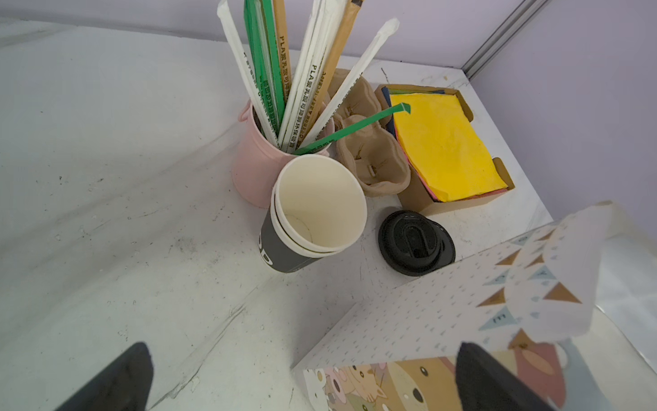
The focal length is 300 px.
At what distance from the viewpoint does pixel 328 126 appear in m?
0.337

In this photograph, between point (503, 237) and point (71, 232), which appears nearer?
point (71, 232)

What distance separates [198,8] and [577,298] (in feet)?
1.766

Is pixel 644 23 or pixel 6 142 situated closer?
pixel 6 142

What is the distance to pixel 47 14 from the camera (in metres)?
0.376

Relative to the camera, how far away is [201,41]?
44.8 centimetres

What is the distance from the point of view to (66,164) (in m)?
0.304

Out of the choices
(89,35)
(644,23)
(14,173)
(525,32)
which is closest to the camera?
(14,173)

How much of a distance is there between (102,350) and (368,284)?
28.9 cm

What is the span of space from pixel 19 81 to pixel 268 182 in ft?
0.993

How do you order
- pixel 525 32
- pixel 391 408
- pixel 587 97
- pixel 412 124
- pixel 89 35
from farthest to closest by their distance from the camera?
pixel 525 32
pixel 587 97
pixel 412 124
pixel 89 35
pixel 391 408

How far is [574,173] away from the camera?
2.211ft

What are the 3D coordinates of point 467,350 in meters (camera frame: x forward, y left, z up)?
(0.099, -0.043, -0.042)

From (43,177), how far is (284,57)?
270mm

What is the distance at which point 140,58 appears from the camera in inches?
15.43

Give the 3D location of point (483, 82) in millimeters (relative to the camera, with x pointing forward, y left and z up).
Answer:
(808, -403, 302)

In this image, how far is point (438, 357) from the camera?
15.6 cm

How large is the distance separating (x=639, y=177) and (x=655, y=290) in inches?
22.13

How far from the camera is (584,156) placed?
65.5 cm

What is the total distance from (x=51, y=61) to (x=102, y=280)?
0.876 feet

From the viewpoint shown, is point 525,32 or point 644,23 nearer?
point 644,23

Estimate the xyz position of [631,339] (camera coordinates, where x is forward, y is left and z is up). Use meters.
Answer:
(0.214, -0.194, -0.080)

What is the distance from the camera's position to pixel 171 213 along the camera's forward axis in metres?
0.331
